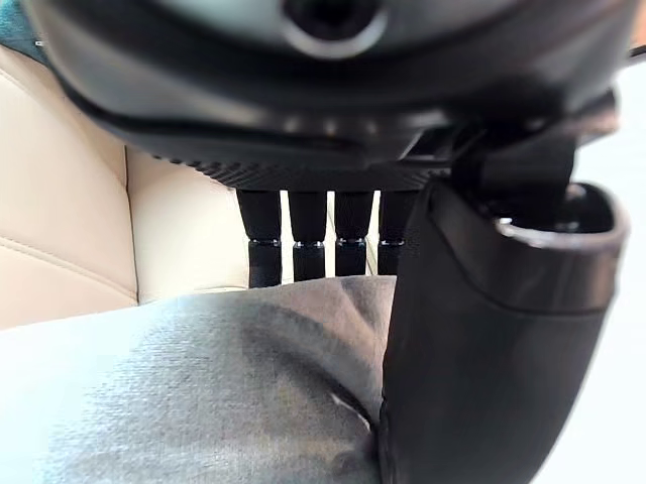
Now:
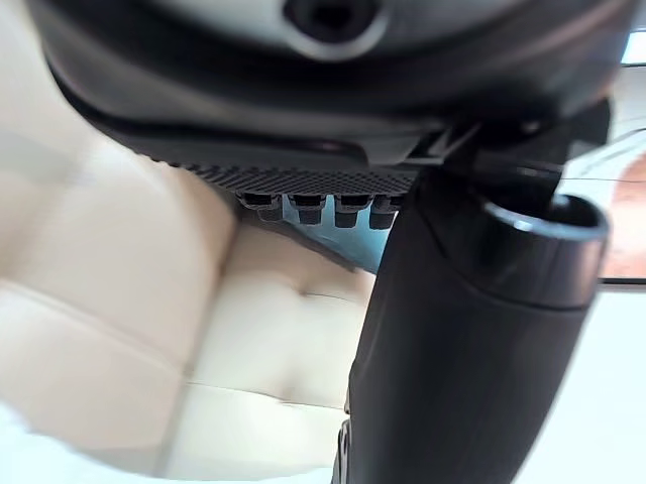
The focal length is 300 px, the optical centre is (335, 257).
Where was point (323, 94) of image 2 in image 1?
on the gripper
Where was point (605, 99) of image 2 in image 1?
on the gripper
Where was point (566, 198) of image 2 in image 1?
on the gripper
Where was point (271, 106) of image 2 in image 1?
on the gripper
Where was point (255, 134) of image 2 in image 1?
on the gripper
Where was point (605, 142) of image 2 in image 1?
moved
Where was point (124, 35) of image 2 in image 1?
on the gripper
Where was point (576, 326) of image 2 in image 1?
on the gripper
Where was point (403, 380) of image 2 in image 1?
on the gripper
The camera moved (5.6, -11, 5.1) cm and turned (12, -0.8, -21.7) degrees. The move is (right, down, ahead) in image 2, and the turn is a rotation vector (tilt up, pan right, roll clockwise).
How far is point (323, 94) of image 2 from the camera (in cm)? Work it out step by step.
Same point in image 1: it moves with the camera, so can't triangulate
Depth ~ 4.5 cm
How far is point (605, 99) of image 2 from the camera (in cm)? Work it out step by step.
Same point in image 1: it moves with the camera, so can't triangulate
Depth ~ 4.7 cm
